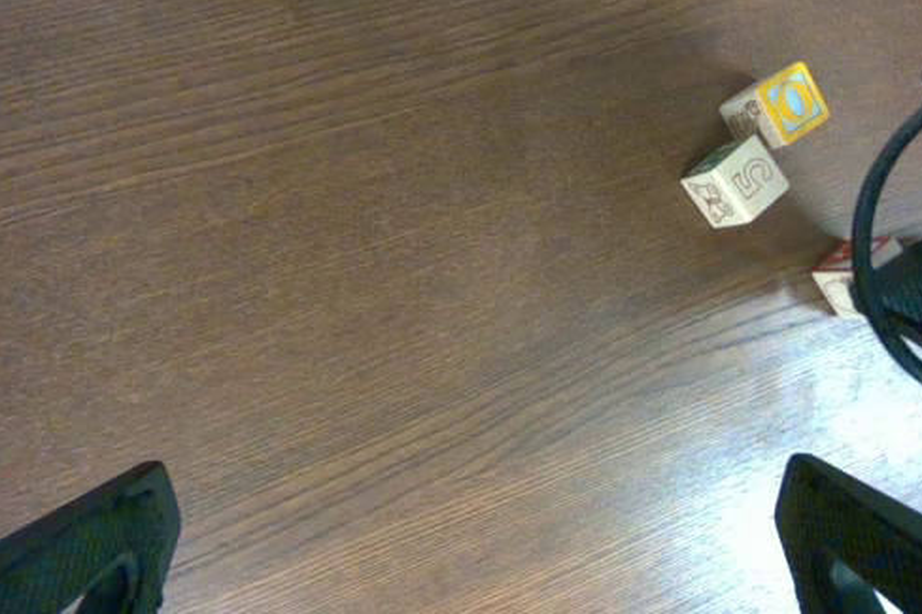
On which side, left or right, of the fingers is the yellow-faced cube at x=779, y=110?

right

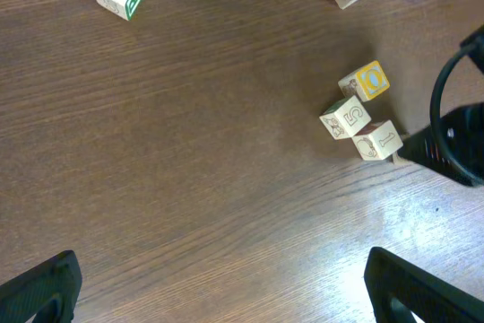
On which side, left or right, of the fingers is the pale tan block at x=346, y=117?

right

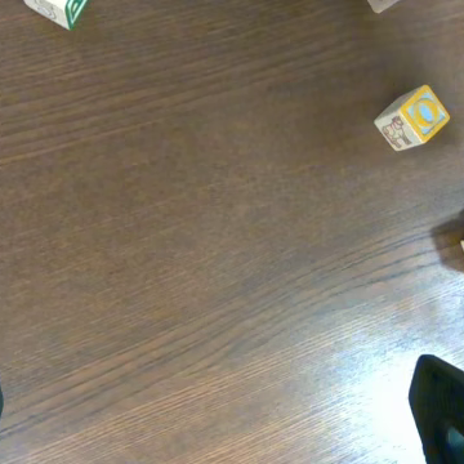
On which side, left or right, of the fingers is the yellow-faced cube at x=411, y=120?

right

